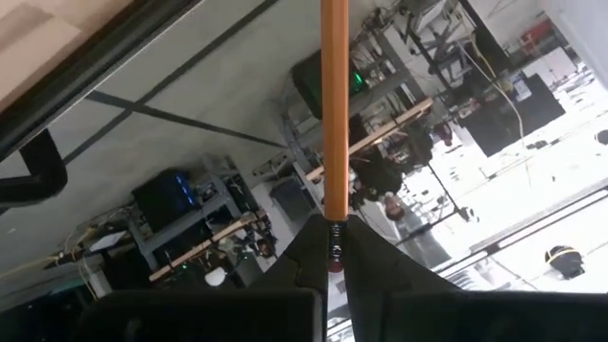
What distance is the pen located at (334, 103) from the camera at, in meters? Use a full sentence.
In this image, the depth of the pen located at (334, 103) is roughly 0.086 meters.

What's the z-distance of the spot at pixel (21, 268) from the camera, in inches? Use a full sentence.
The estimated depth of the spot at pixel (21, 268) from the camera is 121.6 inches.

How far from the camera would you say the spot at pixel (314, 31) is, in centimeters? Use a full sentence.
The range from the camera to the spot at pixel (314, 31) is 219.6 centimeters.

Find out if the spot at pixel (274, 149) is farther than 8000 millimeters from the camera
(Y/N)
N.

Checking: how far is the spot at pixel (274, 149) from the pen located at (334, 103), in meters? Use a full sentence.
The distance of the spot at pixel (274, 149) from the pen located at (334, 103) is about 4.681 meters.

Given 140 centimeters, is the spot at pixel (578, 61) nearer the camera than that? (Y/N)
N.

